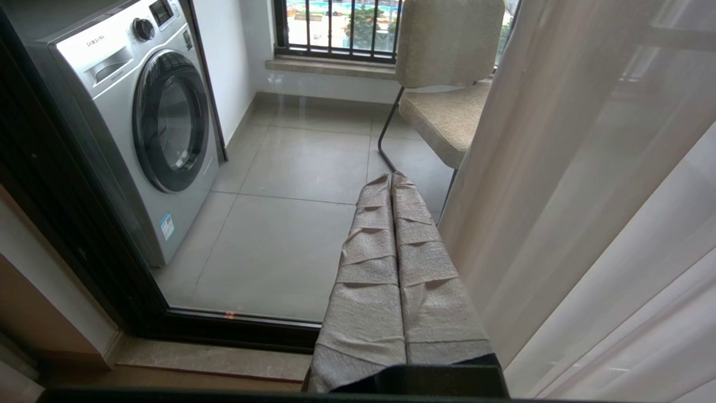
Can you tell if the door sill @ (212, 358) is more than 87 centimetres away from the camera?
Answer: Yes.
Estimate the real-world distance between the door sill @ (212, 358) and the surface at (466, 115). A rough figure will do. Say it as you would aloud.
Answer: One hundred thirty-two centimetres.
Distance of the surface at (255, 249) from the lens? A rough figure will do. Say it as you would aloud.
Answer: One hundred forty-five centimetres.
